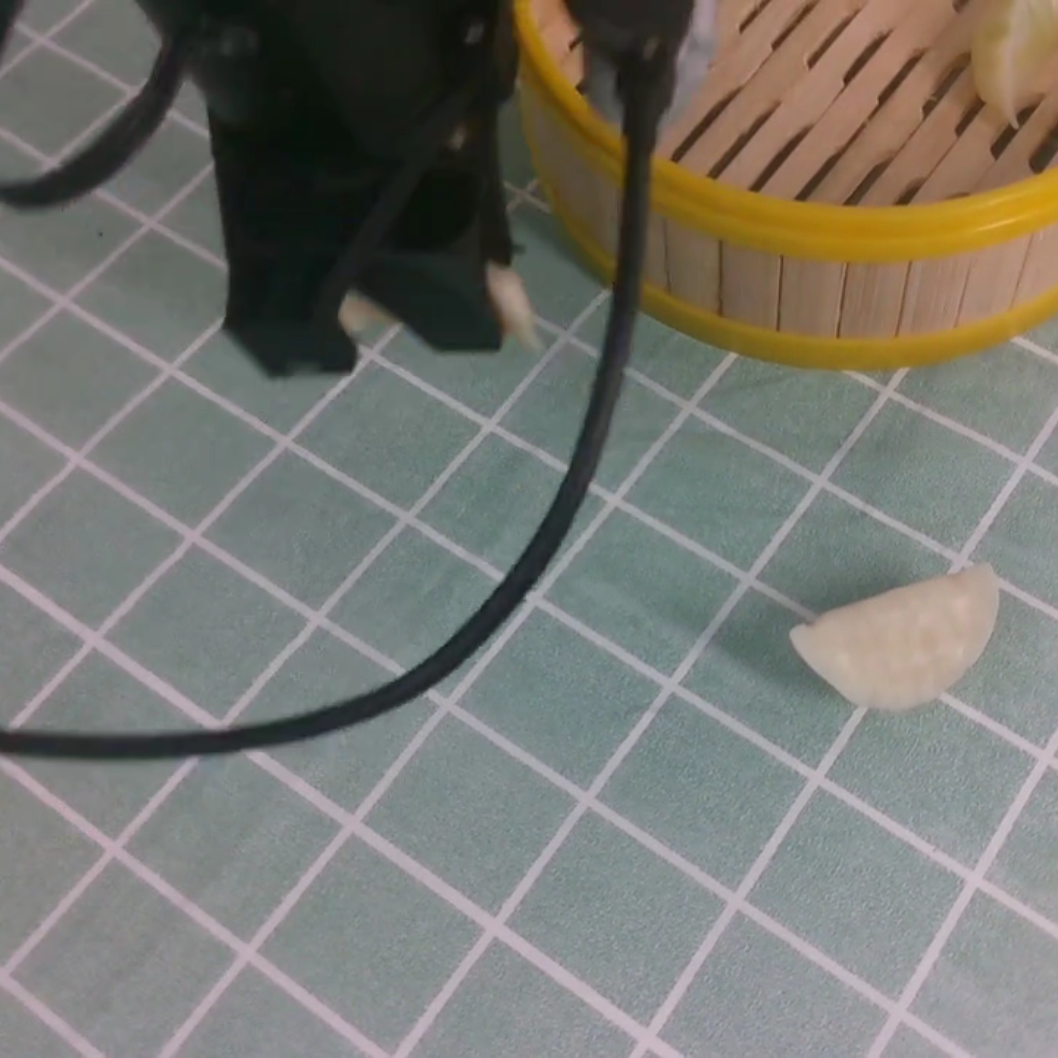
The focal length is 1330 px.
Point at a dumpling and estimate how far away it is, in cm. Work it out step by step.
Location: (892, 644)
Edges: (822, 676), (996, 617)
Size in the image = √((996 - 822)² + (676 - 617)²) = 184 px
True size ≈ 5.2 cm
Depth = focal length × true size / size in the image = 1330 × 5.2 / 184 = 37.6 cm
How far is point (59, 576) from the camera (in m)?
0.40
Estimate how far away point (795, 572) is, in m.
0.39
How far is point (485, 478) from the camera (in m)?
0.41
